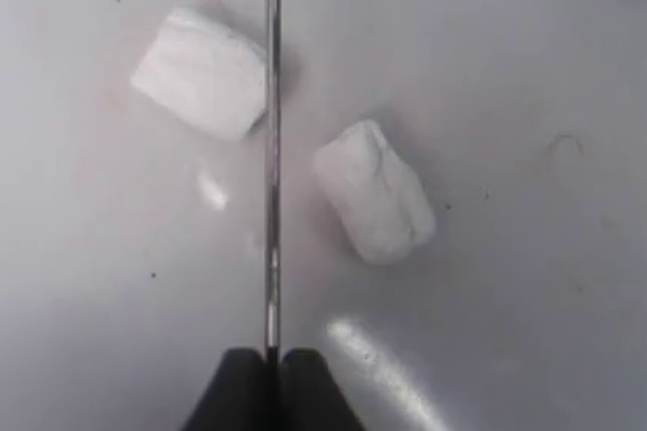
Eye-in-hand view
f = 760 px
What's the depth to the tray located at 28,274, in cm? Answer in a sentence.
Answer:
Seen from the camera, the tray located at 28,274 lies at a depth of 14.1 centimetres.
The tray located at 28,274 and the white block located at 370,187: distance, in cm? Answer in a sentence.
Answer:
Going straight from the tray located at 28,274 to the white block located at 370,187 covers 7.3 centimetres.
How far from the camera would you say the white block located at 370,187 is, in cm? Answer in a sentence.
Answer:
In this image, the depth of the white block located at 370,187 is roughly 16.6 centimetres.
